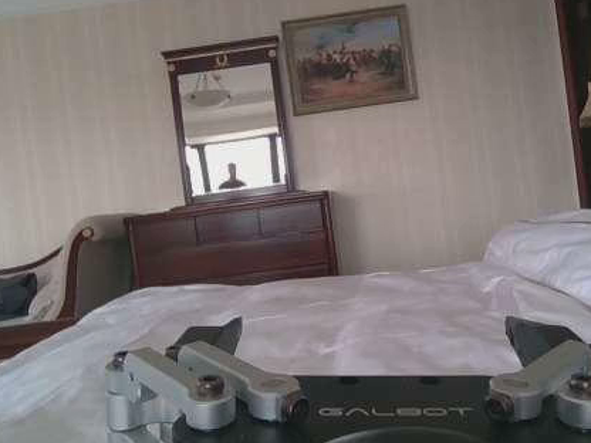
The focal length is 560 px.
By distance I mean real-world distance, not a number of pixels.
Pixel (x=378, y=68) lies at a distance from pixel (x=185, y=128) of about 1.29 m.
The distance between the lens and pixel (x=576, y=230) is 1.10 m.
Pixel (x=435, y=9) appears at a camera distance of 3.43 m.
Pixel (x=294, y=222) appears at a camera distance of 3.12 m.
The z-distance from the camera to pixel (x=583, y=219) is 1.31 m.
